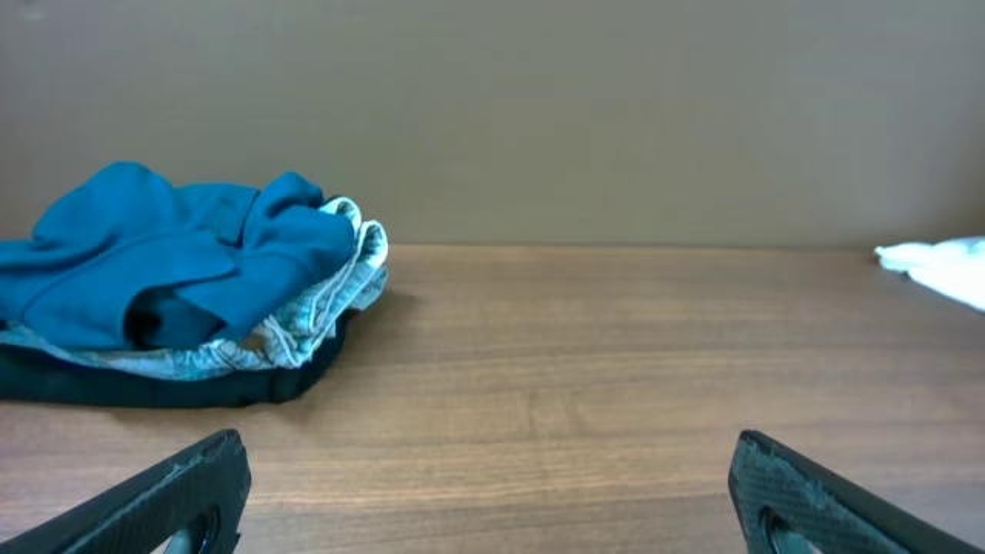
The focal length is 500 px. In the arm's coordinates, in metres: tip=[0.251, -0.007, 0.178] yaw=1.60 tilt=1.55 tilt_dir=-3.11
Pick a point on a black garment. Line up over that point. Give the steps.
Black garment: at (39, 377)
Going straight down, the gripper lands: below the picture
Gap right in the picture ~ -0.307 m
Gap up in the picture ~ 0.205 m
Picture right, in the arm's axes = (cos(yaw), sin(yaw)) = (cos(1.60), sin(1.60)) = (-0.029, 1.000)
Picture up, in the arm's axes = (-sin(yaw), cos(yaw)) = (-1.000, -0.029)
Move = gap right * picture right + gap up * picture up = -0.307 * (-0.029, 1.000) + 0.205 * (-1.000, -0.029) = (-0.196, -0.313) m
Goal = tip + move = (0.251, -0.007) + (-0.196, -0.313) = (0.055, -0.320) m
Length of the move = sqrt((-0.196)**2 + (-0.313)**2) = 0.369 m
Lined up already (within 0.02 m)? 0.369 >= 0.02, so no
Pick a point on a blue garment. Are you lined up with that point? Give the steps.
Blue garment: at (227, 245)
Going straight down, the gripper lands: below the picture
Gap right in the picture ~ -0.195 m
Gap up in the picture ~ 0.275 m
Picture right, in the arm's axes = (cos(yaw), sin(yaw)) = (cos(1.60), sin(1.60)) = (-0.029, 1.000)
Picture up, in the arm's axes = (-sin(yaw), cos(yaw)) = (-1.000, -0.029)
Move = gap right * picture right + gap up * picture up = -0.195 * (-0.029, 1.000) + 0.275 * (-1.000, -0.029) = (-0.269, -0.203) m
Goal = tip + move = (0.251, -0.007) + (-0.269, -0.203) = (-0.018, -0.210) m
Length of the move = sqrt((-0.269)**2 + (-0.203)**2) = 0.337 m
Lined up (within 0.02 m)? 0.337 >= 0.02, so no
